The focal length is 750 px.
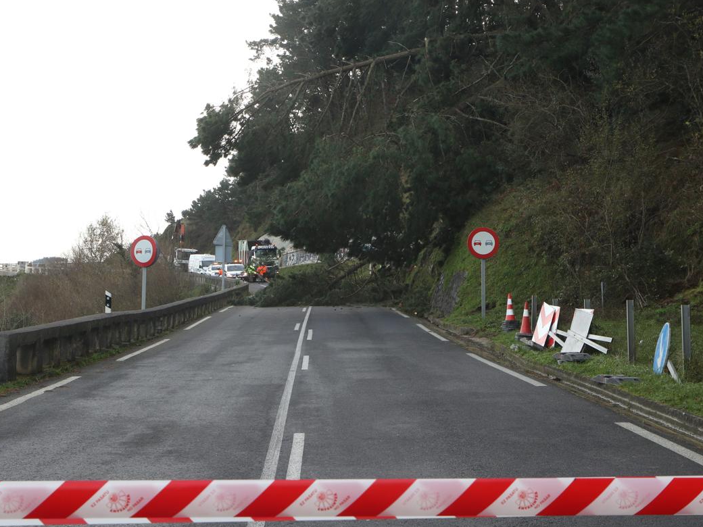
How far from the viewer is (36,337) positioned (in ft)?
39.1

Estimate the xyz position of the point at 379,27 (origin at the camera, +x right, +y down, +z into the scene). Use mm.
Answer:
(1252, -10567, 33586)

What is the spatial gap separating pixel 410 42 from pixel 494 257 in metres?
12.2

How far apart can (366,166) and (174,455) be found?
2118 centimetres

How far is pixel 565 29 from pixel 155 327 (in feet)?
45.6

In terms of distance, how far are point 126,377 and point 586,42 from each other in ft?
51.0

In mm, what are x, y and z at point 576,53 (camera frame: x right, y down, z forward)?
(6260, -5869, 21046)

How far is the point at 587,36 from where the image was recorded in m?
20.9

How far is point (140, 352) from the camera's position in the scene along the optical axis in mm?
16163

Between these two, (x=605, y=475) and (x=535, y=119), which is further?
(x=535, y=119)

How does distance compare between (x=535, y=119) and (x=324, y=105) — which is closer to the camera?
(x=535, y=119)

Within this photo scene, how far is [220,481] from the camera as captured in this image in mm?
3654

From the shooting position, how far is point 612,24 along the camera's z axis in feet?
58.1

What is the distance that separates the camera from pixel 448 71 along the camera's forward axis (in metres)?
30.1

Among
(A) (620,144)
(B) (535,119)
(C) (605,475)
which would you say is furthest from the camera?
(B) (535,119)

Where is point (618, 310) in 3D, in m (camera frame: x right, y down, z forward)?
(6.55, 1.15, 18.61)

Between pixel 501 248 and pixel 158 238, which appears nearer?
pixel 501 248

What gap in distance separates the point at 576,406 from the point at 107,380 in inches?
279

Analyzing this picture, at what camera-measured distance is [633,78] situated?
64.4 ft

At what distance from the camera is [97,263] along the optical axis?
130 ft

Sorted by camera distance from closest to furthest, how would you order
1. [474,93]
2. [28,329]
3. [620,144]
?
[28,329] → [620,144] → [474,93]

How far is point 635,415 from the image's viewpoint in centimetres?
896

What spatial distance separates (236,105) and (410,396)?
79.3 ft
